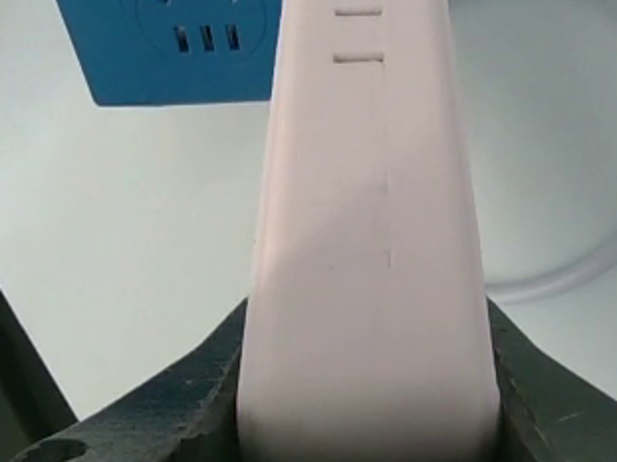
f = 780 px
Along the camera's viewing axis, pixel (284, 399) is 0.096m out.
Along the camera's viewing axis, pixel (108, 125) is 0.443m out.
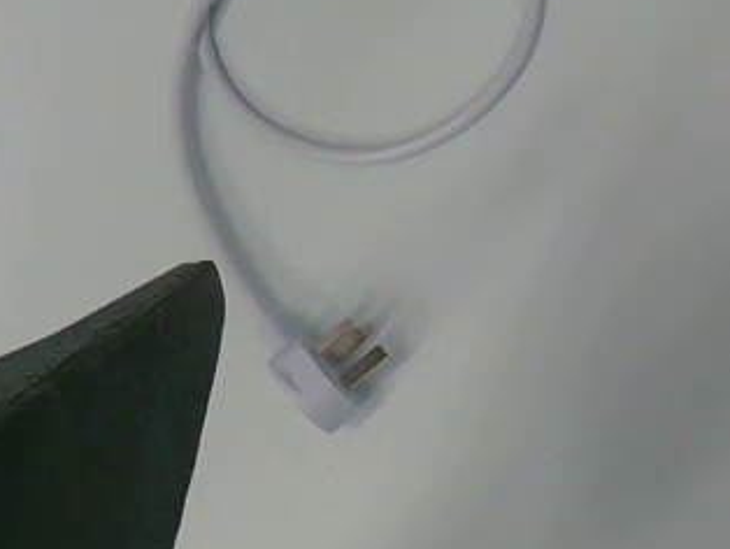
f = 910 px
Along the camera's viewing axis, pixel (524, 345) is 0.358m out.
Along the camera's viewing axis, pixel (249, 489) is 0.384m out.
